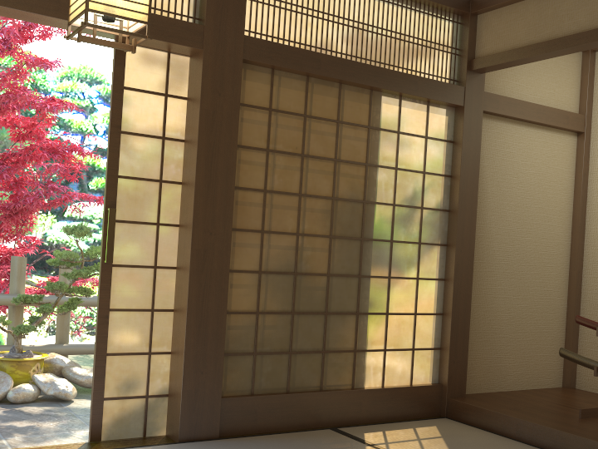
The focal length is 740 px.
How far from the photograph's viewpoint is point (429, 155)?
524cm

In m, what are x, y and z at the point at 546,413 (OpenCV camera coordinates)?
(1.66, 1.27, 4.90)

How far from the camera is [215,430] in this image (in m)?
4.26

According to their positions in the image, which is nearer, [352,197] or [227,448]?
[227,448]

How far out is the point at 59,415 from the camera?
16.5 ft

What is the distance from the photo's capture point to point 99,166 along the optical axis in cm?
1026

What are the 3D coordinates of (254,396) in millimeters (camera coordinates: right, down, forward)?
(-270, 1041, 4446)

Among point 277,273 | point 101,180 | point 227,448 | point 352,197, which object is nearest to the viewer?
point 227,448

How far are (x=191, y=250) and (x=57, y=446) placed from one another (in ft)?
4.17

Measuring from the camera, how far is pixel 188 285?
13.7 ft

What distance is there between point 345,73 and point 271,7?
0.62m

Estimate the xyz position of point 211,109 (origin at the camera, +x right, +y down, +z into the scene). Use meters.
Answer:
(-0.50, -0.66, 4.23)

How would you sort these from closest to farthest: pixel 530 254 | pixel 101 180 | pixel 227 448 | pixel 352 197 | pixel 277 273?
pixel 227 448, pixel 277 273, pixel 352 197, pixel 530 254, pixel 101 180

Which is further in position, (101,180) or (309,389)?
(101,180)

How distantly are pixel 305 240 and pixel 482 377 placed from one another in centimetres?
190

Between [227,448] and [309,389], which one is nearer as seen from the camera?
[227,448]

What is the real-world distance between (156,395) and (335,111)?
6.89 feet

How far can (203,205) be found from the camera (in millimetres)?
4209

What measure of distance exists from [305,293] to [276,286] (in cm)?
22

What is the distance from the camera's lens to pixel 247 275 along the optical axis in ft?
14.7

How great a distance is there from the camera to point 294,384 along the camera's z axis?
465 centimetres

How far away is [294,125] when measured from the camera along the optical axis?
4.64m

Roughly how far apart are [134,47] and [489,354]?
393cm
